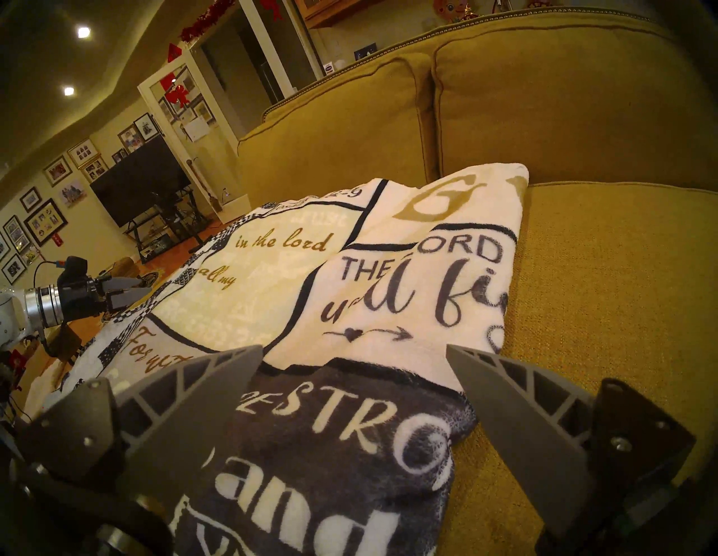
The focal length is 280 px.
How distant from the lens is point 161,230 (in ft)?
13.596

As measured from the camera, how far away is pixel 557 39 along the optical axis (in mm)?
318

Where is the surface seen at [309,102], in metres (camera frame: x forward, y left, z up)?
(0.634, 0.109, 0.424)

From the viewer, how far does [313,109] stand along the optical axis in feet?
2.012

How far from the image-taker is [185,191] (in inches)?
150.91

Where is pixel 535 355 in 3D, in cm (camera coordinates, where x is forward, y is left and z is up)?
(17.9, -12.8, -5.7)

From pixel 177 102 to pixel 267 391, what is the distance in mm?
4080

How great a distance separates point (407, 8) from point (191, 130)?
9.500 feet

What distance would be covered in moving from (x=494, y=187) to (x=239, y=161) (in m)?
0.813

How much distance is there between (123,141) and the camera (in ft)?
12.063

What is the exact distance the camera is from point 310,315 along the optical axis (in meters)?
0.300

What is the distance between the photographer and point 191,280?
17.51 inches

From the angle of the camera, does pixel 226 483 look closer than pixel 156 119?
Yes

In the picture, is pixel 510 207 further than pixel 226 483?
Yes

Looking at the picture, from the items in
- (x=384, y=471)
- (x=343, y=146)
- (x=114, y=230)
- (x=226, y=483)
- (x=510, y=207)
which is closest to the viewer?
(x=384, y=471)

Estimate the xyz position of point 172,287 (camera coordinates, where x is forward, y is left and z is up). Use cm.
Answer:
(47.2, 33.1, -2.3)

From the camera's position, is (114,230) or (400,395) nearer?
(400,395)

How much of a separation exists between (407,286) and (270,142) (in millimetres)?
672

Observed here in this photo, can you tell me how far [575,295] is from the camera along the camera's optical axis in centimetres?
20.0

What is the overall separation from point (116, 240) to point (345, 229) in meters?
5.212

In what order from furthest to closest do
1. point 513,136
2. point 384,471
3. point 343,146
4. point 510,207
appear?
point 343,146 → point 513,136 → point 510,207 → point 384,471

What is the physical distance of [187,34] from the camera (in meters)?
2.318

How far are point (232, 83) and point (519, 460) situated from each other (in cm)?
410.4
